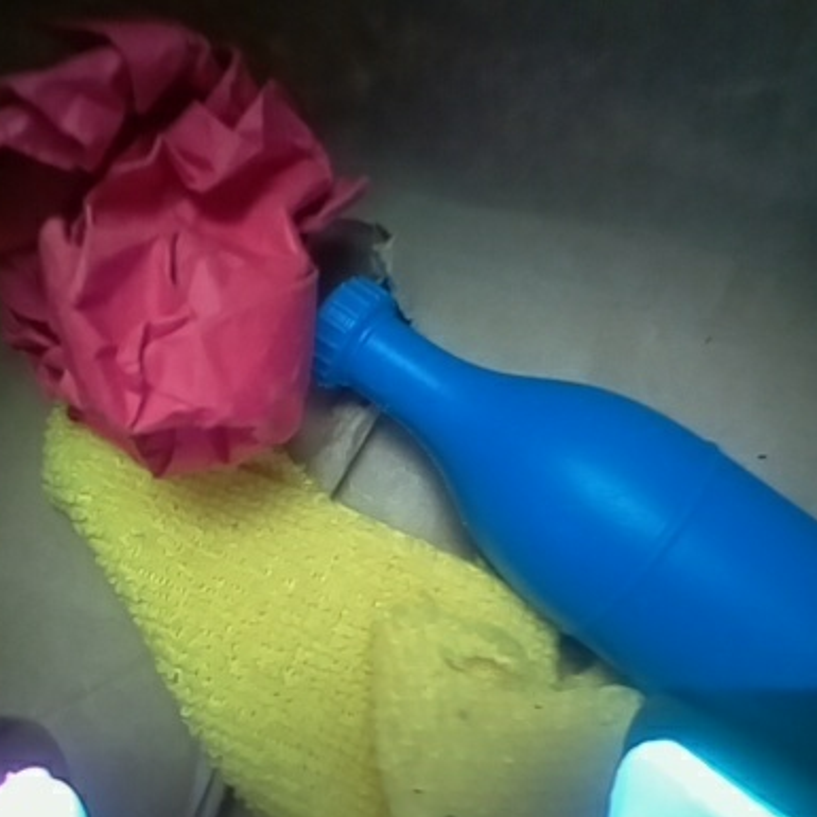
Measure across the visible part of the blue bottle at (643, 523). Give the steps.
Real size ≈ 3.0 cm
Edge pixels: (564, 631), (704, 442)
Size in the image = sqrt((704 - 564)^2 + (631 - 442)^2) = 235 px
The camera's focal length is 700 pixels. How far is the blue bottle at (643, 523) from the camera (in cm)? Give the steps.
Depth = focal length * real size / size in the image = 700 * 3.0 / 235 = 8.9 cm
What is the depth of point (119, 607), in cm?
12.0
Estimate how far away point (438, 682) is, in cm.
9.0
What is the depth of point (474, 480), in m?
0.093
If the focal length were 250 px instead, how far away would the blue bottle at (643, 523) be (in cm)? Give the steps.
Depth = focal length * real size / size in the image = 250 * 3.0 / 235 = 3.2 cm
